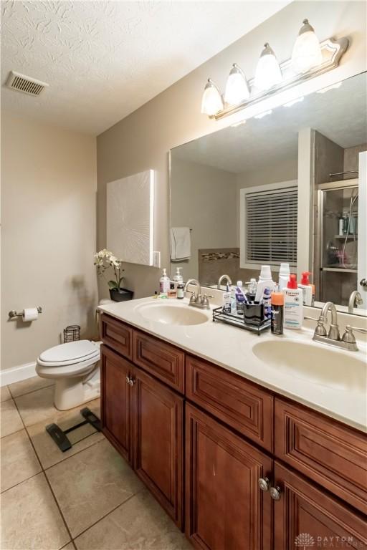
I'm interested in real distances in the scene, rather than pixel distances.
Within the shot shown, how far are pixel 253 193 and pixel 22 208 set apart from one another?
2.07m

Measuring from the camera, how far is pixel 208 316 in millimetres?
1412

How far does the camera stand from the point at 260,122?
1.37 metres

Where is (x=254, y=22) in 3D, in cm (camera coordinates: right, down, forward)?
(35, -127, 134)

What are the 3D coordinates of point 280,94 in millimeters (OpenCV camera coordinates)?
(467, -866, 1282)

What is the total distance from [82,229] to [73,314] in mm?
885

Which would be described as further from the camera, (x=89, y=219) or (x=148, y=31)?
(x=89, y=219)

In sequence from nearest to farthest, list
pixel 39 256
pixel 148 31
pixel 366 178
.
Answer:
pixel 366 178
pixel 148 31
pixel 39 256

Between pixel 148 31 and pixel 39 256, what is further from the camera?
pixel 39 256

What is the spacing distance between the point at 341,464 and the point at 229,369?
1.14 feet

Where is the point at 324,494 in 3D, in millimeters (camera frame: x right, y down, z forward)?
(344, 537, 652)

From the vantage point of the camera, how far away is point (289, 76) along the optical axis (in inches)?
48.5

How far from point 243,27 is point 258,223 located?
39.6 inches

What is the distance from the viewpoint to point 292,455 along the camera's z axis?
0.71 meters

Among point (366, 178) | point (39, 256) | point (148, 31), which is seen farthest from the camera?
point (39, 256)

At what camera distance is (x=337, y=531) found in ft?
2.08

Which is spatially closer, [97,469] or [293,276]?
[293,276]

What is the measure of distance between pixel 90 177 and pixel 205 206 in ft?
5.51

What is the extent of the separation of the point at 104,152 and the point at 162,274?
152 centimetres

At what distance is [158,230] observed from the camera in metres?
2.06

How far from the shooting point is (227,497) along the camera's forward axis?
883 mm

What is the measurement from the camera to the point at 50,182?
99.8 inches

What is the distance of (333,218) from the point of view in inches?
44.4
